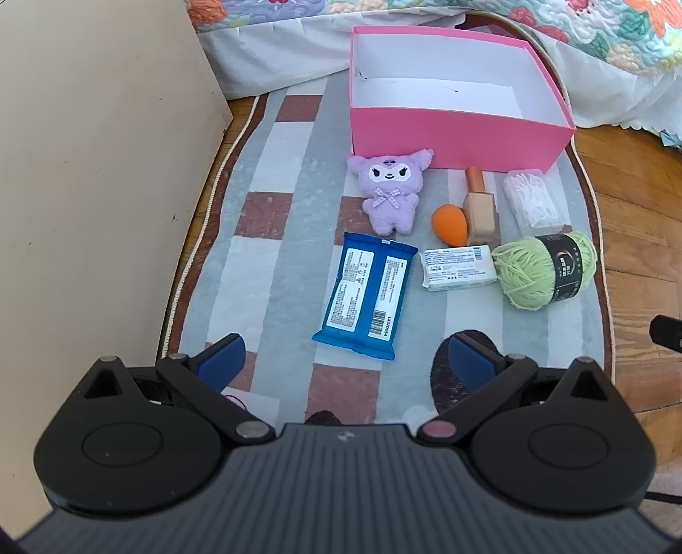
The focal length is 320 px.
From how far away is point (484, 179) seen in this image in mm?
396

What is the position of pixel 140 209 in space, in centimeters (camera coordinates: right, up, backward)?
(-22.7, 5.9, -29.8)

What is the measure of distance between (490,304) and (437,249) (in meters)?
0.089

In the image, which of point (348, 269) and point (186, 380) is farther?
point (348, 269)

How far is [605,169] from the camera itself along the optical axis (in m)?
0.400

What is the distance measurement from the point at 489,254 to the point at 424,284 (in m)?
0.086

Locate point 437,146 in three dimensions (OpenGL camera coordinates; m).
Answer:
(0.116, 0.142, -0.362)

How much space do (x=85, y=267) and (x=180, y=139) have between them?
210mm

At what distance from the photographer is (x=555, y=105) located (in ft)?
1.066

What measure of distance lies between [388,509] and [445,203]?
1.262 ft

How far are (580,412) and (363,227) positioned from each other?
338mm

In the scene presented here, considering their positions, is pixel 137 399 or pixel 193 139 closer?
pixel 137 399

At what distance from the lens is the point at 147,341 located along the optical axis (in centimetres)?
32.2

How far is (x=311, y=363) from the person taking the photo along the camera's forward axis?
1.067 ft

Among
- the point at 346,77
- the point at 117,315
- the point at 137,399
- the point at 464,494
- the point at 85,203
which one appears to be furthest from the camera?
the point at 346,77

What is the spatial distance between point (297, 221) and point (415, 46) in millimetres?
335

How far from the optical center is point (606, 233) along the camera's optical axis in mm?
358

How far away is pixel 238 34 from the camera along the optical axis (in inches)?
15.43

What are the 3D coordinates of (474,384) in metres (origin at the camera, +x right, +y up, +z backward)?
(0.049, -0.046, -0.106)

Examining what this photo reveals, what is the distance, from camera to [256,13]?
0.370 m

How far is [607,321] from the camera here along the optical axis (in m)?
0.307

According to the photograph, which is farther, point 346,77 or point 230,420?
point 346,77

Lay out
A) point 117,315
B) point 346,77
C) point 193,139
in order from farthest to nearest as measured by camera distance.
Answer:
point 346,77 → point 193,139 → point 117,315
